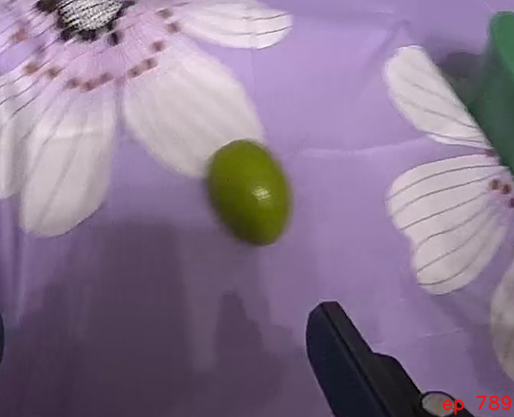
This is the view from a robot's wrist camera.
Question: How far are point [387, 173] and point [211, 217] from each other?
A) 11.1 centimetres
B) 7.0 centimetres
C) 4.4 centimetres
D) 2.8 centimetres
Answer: A

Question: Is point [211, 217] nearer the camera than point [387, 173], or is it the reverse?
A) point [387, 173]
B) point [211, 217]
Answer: B

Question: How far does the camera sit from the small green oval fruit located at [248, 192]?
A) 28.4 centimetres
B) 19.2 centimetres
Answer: B

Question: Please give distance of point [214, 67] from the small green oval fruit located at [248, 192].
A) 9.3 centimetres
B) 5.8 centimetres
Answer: A

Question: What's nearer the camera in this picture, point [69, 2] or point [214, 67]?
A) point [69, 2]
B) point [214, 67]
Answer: A

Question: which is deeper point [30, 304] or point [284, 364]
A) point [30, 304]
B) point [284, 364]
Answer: B

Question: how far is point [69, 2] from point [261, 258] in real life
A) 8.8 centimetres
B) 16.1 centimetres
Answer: B

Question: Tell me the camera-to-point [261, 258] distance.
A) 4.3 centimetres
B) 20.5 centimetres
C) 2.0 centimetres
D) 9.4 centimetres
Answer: B

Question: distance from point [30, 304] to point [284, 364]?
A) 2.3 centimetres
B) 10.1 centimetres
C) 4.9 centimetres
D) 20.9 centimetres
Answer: B

